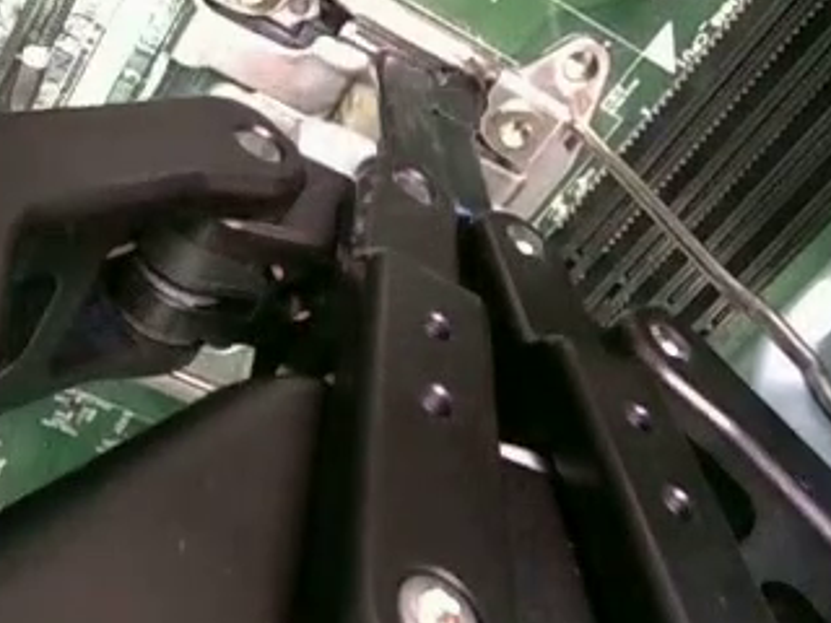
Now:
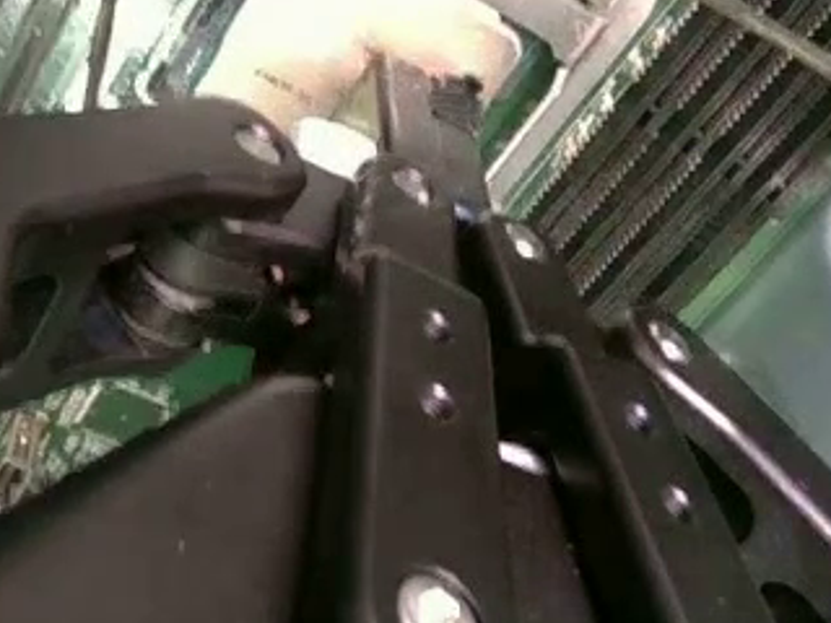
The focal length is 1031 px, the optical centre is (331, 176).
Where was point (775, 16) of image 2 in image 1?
[695, 169]
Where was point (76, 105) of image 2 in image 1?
hidden
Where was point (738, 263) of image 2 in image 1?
hidden
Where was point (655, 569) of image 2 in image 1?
on the gripper
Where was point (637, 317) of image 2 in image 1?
on the gripper
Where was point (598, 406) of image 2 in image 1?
on the gripper
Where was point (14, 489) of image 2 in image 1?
out of view
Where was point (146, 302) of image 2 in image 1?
on the gripper
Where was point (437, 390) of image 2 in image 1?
on the gripper
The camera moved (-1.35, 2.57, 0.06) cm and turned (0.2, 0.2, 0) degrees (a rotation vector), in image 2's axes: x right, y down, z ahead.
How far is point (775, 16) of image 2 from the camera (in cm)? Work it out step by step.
In image 1: (695, 169)
Lens distortion: small
Corrected for the turn = (695, 169) rotated by (-0.2, -0.2, 0) degrees = (691, 173)
Disparity in y = 173 − 16 = 157 px
Pixels from centre = 173 − 176 = -3 px
Depth = (focal length × move down − pixels from centre × move ahead) / disparity = (1031 × 2.57 − (-3) × 0.06) / 157 = (2649.67 − (-0.18)) / 157 = 2649.85 / 157 = 16.9 cm
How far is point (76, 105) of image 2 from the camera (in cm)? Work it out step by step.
In image 1: hidden, so can't triangulate
Estimated depth ≈ 17.3 cm
